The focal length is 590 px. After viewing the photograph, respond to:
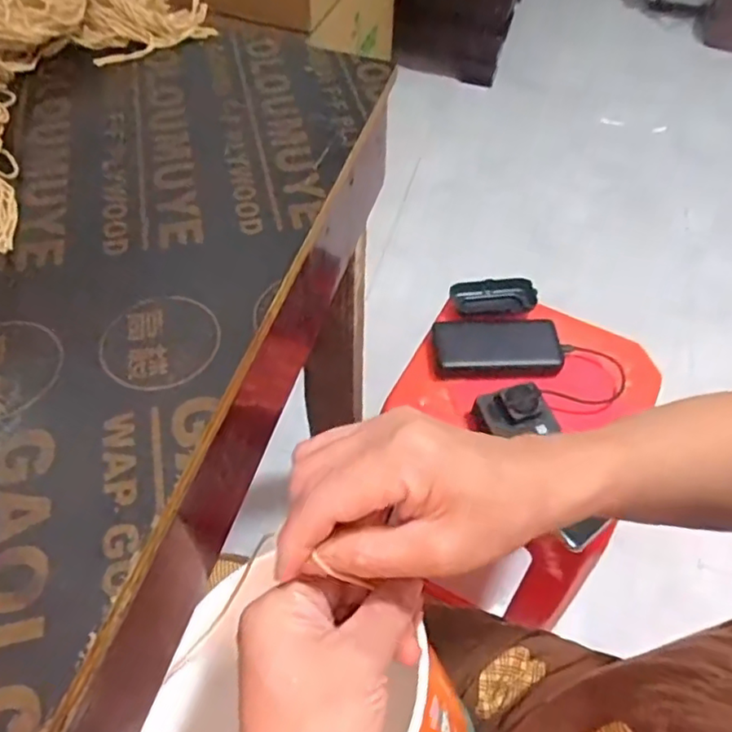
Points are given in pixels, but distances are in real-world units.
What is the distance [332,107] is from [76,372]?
0.267 meters

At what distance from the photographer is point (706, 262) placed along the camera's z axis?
5.822 feet

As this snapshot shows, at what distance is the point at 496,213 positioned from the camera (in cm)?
166.1

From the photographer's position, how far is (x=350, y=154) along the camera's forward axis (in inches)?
16.33

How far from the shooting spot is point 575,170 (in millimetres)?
1714

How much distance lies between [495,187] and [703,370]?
83.3 cm

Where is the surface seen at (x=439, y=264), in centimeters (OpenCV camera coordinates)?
(21.3, -29.4, 169.8)

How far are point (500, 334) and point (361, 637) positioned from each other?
1.775 ft

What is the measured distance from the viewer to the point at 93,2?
0.452m

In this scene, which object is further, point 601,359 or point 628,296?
point 628,296

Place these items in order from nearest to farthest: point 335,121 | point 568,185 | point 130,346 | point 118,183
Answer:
1. point 130,346
2. point 118,183
3. point 335,121
4. point 568,185

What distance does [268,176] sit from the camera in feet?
1.272

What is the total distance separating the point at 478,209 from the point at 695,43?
1.207m

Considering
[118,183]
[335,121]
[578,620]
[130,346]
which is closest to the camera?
[130,346]

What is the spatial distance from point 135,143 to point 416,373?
423mm

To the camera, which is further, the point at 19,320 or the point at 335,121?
the point at 335,121

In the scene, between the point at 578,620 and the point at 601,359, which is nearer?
the point at 601,359

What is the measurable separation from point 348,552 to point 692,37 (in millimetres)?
2556

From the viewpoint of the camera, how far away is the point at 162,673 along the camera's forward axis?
335 millimetres

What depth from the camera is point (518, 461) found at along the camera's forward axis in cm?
26.2

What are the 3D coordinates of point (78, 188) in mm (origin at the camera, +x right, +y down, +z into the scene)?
(-185, -114, 378)

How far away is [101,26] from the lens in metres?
0.460

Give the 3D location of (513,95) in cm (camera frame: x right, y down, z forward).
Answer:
(43.6, -80.0, 173.7)
